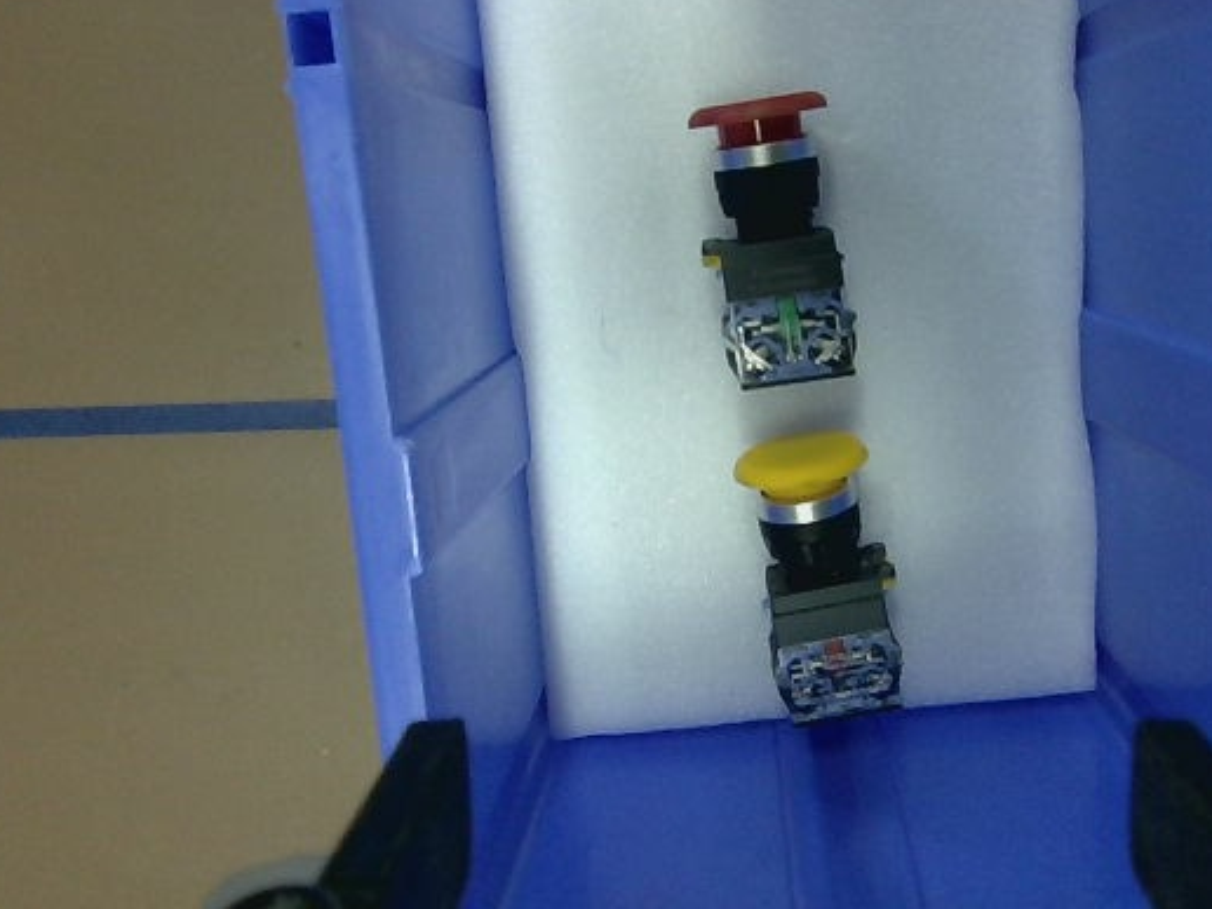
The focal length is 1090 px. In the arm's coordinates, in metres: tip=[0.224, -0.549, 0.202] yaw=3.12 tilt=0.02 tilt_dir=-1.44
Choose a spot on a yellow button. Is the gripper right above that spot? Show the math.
Yellow button: at (799, 468)
Where the gripper would land: (775, 506)
Error right in the image ≈ 0.008 m
Error up in the image ≈ 0.011 m
Image right, in the arm's axes = (cos(yaw), sin(yaw)) = (cos(3.12), sin(3.12)) = (-1.000, 0.022)
Image up, in the arm's axes = (-sin(yaw), cos(yaw)) = (-0.022, -1.000)
Move = error right × image right + error up × image up = 0.008 × (-1.000, 0.022) + 0.011 × (-0.022, -1.000) = (-0.008, -0.011) m
New position = tip + move = (0.224, -0.549) + (-0.008, -0.011) = (0.216, -0.560) m
Length of the move = √((-0.008)² + (-0.011)²) = 0.014 m
Lined up (within 0.02 m)? 0.014 < 0.02, so yes
